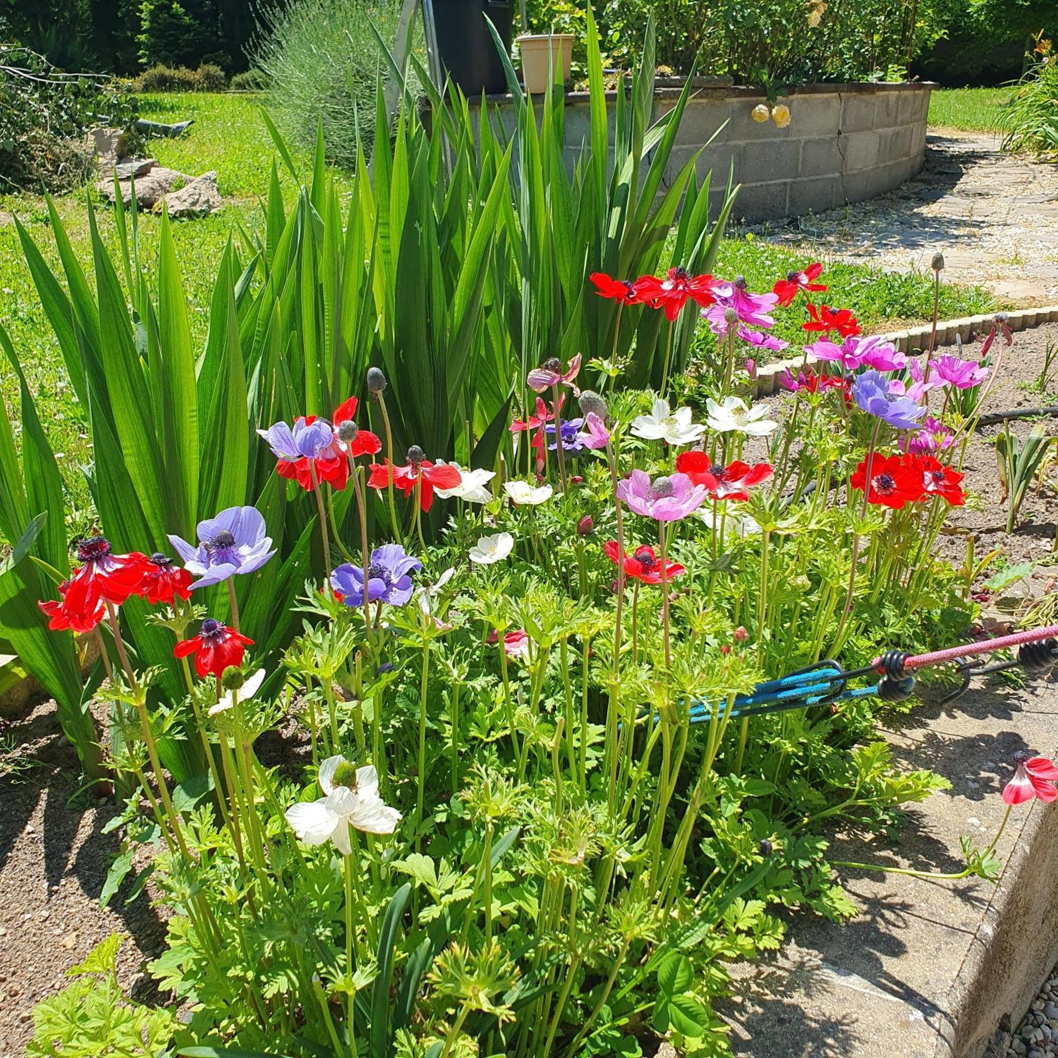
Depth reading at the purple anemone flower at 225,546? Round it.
about 1.1 m
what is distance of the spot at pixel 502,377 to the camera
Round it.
about 1.7 m
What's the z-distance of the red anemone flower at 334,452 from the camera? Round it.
about 1.1 m
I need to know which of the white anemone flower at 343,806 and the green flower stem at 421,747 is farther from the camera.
the green flower stem
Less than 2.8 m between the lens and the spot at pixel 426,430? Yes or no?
yes
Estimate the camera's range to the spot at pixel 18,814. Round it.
about 1.4 m
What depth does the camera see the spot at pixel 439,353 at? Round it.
about 1.5 m
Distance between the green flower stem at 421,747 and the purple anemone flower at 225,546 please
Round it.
about 0.2 m
